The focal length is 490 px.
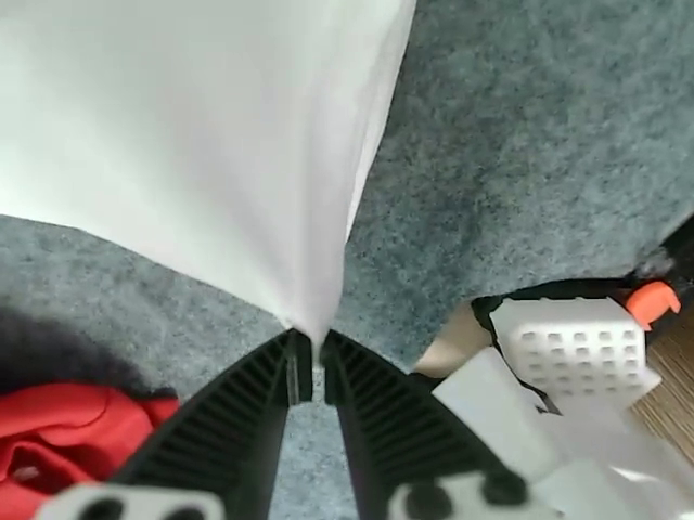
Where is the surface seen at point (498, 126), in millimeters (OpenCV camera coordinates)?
(47, -42, 151)

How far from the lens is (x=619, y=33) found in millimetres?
143

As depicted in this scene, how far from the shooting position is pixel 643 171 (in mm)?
170

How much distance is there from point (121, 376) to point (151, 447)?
0.332ft

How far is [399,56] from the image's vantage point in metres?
0.131

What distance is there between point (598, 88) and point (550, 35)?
0.082 feet

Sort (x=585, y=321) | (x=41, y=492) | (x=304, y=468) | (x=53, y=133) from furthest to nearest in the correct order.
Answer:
1. (x=304, y=468)
2. (x=585, y=321)
3. (x=41, y=492)
4. (x=53, y=133)

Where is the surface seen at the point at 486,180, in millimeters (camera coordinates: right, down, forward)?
(46, -27, 160)

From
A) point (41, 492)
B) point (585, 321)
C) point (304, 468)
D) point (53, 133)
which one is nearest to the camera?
point (53, 133)

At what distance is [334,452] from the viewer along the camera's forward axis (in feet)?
0.708

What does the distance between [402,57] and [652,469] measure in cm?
16.7

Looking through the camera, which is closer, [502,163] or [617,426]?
[502,163]

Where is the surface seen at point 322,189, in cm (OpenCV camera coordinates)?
(-0.7, -2.1, 14.0)

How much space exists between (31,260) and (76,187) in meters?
0.032

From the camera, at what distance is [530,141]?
15.6cm

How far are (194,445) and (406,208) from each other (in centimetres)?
10.0

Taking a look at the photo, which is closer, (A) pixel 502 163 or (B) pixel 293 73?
(B) pixel 293 73

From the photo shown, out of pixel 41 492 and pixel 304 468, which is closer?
pixel 41 492

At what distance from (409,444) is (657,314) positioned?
0.540 ft

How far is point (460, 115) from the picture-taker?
0.481 feet

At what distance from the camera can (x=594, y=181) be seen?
16.9 cm

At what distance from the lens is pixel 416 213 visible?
162 millimetres

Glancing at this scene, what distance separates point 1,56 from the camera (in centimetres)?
11.4
